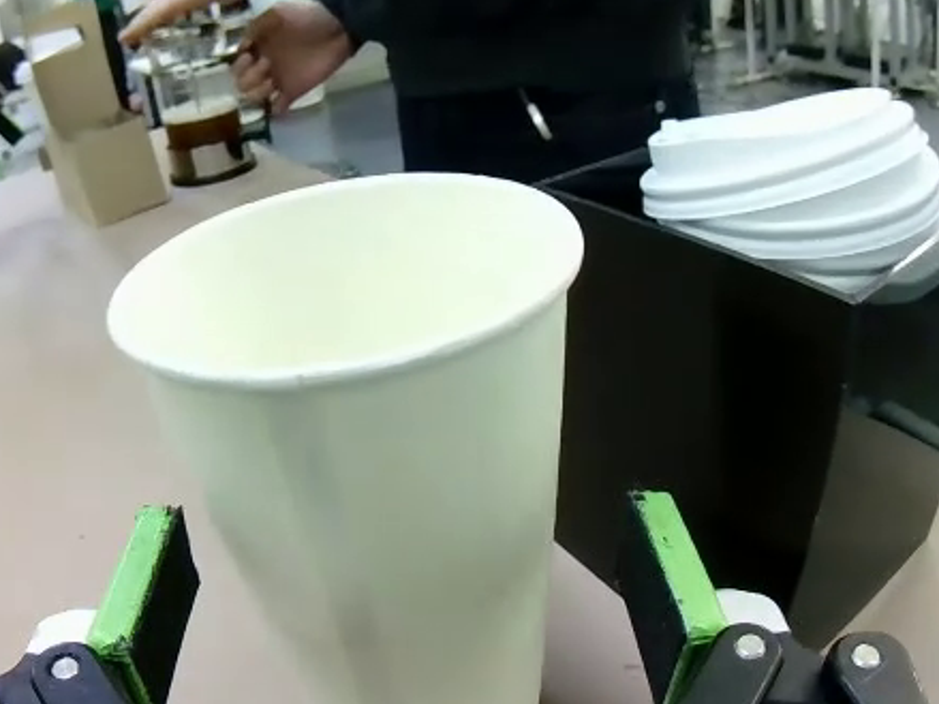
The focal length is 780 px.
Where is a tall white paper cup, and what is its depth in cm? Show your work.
Location: (339, 332)
Edges: (306, 691), (355, 182)
Apparent size = sqrt((355 - 306)^2 + (691 - 182)^2) = 511 px
Actual size ≈ 11.4 cm
Distance from the camera = focal length * actual size / apparent size = 780 * 11.4 / 511 = 17.4 cm
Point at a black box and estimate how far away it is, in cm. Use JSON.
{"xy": [794, 407], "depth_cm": 16.1}
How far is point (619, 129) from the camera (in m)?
0.621
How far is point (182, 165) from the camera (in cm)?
81.2
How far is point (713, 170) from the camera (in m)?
0.190
